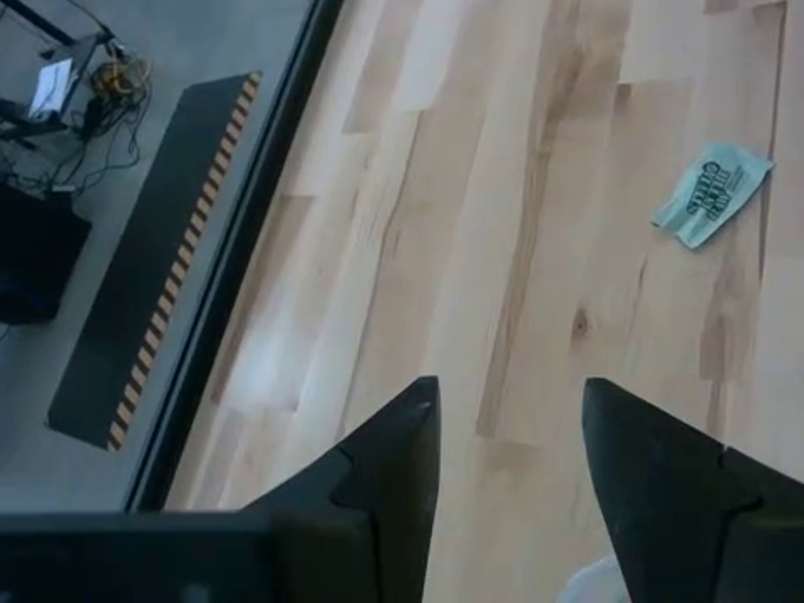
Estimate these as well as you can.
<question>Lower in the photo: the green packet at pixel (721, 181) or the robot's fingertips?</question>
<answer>The robot's fingertips.</answer>
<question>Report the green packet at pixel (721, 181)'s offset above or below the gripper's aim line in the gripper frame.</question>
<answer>Up 2.2 cm.</answer>
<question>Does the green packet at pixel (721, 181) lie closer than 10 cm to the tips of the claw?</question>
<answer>No.</answer>
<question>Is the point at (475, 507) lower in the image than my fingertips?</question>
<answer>Yes.</answer>
